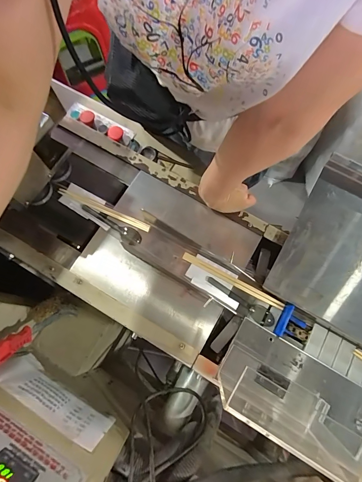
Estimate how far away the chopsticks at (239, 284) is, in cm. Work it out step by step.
Edges: (183, 253), (283, 307)
Actual size ≈ 20.0 cm
Size in pixels = √((283 − 183)² + (307 − 253)²) = 114 px
Focal length ≈ 300 px
Distance from the camera = focal length × actual size / size in pixels = 300 × 20.0 / 114 = 52.6 cm
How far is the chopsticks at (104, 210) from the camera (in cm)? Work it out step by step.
Edges: (59, 189), (149, 230)
Actual size ≈ 18.8 cm
Size in pixels = √((149 − 59)² + (230 − 189)²) = 99 px
Distance from the camera = focal length × actual size / size in pixels = 300 × 18.8 / 99 = 57.0 cm
